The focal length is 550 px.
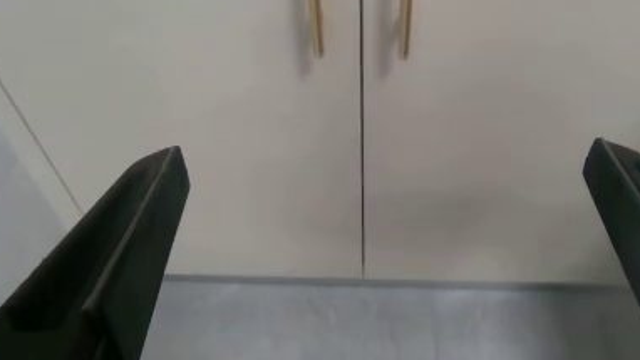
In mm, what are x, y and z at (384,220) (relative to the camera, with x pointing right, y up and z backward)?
(89, -55, -749)

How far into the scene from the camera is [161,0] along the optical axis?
0.519 metres

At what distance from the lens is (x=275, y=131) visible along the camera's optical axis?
0.635 meters

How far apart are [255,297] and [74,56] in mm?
521

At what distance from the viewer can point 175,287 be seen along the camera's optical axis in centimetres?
96.3

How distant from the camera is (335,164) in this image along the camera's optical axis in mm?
671

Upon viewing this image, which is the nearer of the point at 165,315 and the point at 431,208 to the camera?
the point at 431,208

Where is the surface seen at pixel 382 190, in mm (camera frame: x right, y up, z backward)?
(81, -13, -701)

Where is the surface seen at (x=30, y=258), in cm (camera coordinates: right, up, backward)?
(-37.3, -10.2, -71.8)

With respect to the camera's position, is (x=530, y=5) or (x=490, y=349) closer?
(x=530, y=5)

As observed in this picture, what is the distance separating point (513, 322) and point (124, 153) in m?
0.663

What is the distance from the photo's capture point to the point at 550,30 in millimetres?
513

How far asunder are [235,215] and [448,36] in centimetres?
38.3

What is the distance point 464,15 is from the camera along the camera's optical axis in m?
0.509

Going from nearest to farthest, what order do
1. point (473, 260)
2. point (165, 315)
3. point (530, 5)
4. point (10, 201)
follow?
1. point (530, 5)
2. point (10, 201)
3. point (473, 260)
4. point (165, 315)

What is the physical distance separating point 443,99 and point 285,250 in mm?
351

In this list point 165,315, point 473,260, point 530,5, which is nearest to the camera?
point 530,5

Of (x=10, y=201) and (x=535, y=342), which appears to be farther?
(x=535, y=342)

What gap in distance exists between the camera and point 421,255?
2.654 ft

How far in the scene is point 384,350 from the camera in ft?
2.875

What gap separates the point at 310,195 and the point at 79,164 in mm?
292

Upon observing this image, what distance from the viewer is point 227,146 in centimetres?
65.9
